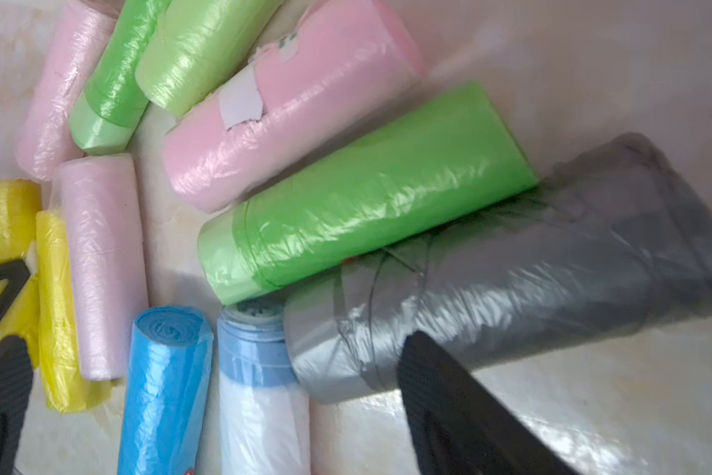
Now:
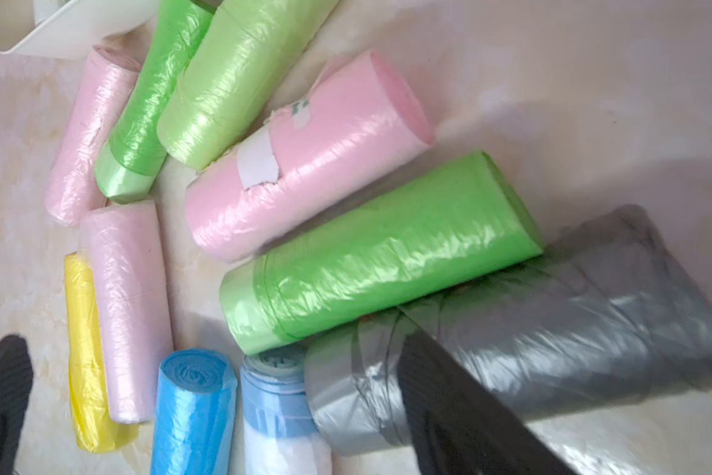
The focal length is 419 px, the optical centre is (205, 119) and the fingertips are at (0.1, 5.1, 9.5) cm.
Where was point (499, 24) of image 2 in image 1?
out of view
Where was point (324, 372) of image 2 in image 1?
[305, 317]
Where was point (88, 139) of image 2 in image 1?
[63, 89]
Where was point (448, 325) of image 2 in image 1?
[436, 261]
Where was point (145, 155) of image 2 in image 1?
[123, 104]
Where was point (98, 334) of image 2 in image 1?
[70, 291]
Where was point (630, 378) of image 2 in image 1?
[628, 304]
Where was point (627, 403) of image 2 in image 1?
[622, 334]
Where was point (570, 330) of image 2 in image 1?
[566, 258]
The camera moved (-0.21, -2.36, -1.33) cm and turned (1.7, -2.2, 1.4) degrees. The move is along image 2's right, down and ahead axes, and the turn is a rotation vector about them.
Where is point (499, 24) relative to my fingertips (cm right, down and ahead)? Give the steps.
Same point in image 1: out of view, so can't triangulate
Depth by eye ≈ 18.8 cm
Right of the camera ≈ 13.2 cm
Down from the camera ≈ -4.0 cm
Offset = (right, down, depth) − fingertips = (13.2, -4.0, 18.8) − (0.1, 5.1, 9.5) = (13.1, -9.1, 9.3) cm
Between the fingers? no
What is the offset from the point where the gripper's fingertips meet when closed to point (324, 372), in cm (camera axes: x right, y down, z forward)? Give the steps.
Same point in image 1: (305, 317)
Lens distortion: small, but non-square pixels can throw off triangulation
Depth by eye ≈ 19.4 cm
Right of the camera ≈ 5.5 cm
Down from the camera ≈ 10.9 cm
Offset = (right, down, depth) − fingertips = (5.5, 10.9, 19.4) − (0.1, 5.1, 9.5) = (5.4, 5.8, 9.9) cm
Between the fingers? no
